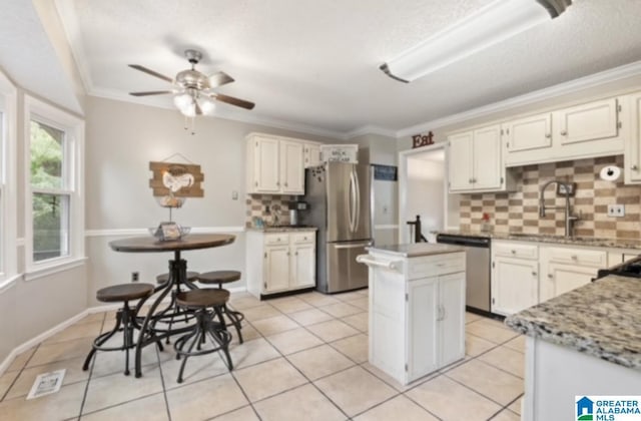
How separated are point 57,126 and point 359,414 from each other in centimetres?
368

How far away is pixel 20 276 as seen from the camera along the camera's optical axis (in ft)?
7.94

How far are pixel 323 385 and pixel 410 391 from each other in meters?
0.56

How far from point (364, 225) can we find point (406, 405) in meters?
2.78

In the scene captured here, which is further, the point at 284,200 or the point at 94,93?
the point at 284,200

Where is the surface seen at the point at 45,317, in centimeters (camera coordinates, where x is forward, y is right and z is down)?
(270, -247, 96)

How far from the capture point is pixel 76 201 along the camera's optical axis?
313 cm

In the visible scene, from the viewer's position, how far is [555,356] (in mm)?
685

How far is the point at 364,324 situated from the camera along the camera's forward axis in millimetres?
3035

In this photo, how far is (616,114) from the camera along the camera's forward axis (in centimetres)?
259

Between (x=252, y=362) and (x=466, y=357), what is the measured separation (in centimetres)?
165

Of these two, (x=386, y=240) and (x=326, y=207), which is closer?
(x=326, y=207)

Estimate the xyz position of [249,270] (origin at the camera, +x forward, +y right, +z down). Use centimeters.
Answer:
(418, -98, 83)

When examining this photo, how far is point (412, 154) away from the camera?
16.1 feet

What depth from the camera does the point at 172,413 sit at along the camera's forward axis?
1.71 meters

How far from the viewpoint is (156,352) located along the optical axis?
2449mm

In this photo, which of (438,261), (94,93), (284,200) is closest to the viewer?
(438,261)

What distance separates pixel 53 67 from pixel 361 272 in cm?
385

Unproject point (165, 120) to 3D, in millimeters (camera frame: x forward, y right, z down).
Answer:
(3715, -1918, -1111)

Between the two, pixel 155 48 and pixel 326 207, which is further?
pixel 326 207

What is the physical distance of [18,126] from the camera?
241cm

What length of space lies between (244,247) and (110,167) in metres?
1.85

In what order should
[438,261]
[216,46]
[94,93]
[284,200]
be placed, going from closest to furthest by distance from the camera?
[438,261]
[216,46]
[94,93]
[284,200]
